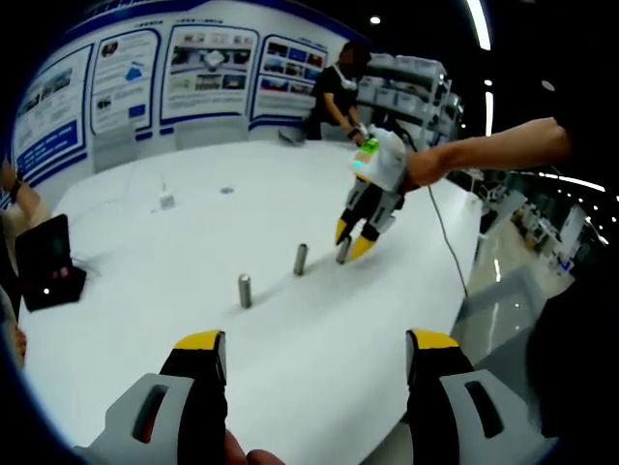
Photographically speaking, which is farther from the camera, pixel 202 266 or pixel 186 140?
pixel 186 140

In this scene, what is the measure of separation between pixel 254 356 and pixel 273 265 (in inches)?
6.16

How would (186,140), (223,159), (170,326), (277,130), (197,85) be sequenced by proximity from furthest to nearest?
1. (277,130)
2. (197,85)
3. (186,140)
4. (223,159)
5. (170,326)

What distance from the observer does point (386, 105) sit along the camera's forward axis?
6.670ft

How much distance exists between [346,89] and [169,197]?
1.441 m

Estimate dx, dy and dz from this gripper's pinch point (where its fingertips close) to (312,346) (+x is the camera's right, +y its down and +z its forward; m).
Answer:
(-0.003, 0.078, 0.117)

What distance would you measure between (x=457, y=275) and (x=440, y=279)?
0.073m

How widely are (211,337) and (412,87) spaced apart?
13.613 ft

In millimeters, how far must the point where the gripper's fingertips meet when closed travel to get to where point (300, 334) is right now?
146

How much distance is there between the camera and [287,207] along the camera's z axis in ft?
1.629

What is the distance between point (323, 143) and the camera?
131.5 centimetres

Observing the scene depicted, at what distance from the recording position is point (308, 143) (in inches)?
48.04

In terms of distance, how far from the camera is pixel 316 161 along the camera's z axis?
89.0 cm

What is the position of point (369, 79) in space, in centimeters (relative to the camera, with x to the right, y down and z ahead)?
(81.8, -224.7, 222.0)

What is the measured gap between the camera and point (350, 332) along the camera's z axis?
10.10 inches

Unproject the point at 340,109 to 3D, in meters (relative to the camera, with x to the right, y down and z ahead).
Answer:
(0.217, -0.978, 1.353)

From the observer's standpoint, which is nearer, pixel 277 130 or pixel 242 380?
pixel 242 380

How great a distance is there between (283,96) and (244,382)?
2636 millimetres

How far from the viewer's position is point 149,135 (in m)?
1.297

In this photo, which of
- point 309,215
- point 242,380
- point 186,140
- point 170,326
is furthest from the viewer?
point 186,140

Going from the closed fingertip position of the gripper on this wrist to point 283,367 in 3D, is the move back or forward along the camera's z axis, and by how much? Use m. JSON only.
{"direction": "forward", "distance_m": 0.087}

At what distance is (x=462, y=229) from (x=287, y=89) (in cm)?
238.2

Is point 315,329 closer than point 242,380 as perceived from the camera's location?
No

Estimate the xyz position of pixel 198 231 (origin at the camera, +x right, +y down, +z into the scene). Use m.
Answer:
(-0.227, -0.013, 0.365)

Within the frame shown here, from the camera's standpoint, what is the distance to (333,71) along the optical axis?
114.1cm

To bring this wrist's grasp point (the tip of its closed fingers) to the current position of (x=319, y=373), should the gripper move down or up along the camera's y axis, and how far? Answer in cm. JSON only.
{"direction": "down", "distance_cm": 10.1}

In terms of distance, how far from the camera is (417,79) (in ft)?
5.606
